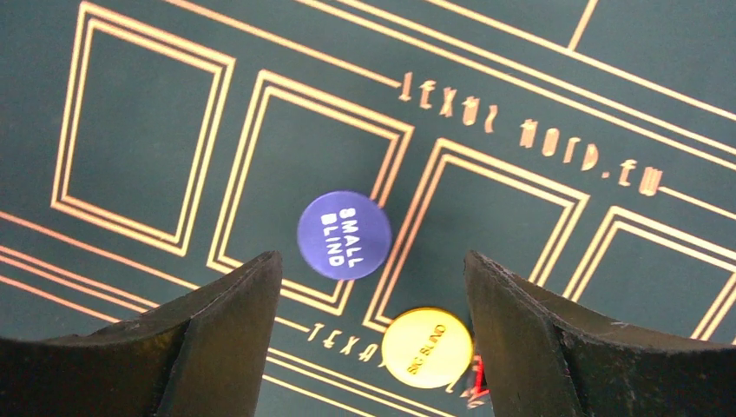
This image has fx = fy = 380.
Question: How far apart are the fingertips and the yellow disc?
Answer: 7.7 cm

